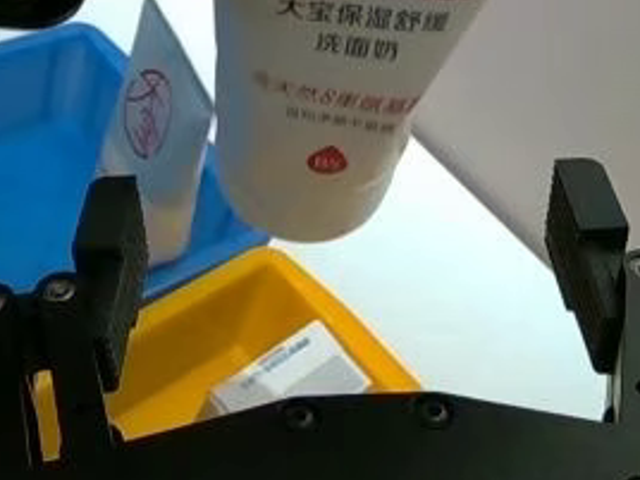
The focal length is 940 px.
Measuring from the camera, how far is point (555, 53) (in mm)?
565

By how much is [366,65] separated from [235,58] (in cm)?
2.6

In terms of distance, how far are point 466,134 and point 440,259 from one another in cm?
10.7

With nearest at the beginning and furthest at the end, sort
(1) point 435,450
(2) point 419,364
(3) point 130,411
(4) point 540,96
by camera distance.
(1) point 435,450 → (3) point 130,411 → (2) point 419,364 → (4) point 540,96

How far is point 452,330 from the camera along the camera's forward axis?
0.549 m

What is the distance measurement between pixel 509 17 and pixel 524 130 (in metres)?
0.074

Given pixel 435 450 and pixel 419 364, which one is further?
pixel 419 364

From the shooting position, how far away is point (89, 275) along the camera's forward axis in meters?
0.157

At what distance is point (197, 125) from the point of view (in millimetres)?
367

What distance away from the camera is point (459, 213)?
0.612 metres

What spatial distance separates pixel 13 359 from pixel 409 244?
456 mm

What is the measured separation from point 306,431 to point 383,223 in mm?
488

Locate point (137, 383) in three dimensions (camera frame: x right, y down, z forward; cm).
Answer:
(-8.1, 6.3, 43.0)

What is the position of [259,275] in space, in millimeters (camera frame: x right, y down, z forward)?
(-29, 16, 446)

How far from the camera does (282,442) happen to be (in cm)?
10.1

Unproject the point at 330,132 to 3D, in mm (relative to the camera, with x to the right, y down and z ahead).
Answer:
(2, -22, 189)

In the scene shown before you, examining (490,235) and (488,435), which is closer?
(488,435)

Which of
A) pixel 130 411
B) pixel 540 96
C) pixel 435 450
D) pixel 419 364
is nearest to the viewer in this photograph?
pixel 435 450

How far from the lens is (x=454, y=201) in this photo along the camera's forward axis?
62.0cm

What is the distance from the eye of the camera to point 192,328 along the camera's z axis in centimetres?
43.2

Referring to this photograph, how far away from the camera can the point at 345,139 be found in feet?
0.629

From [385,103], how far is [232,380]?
0.670 feet
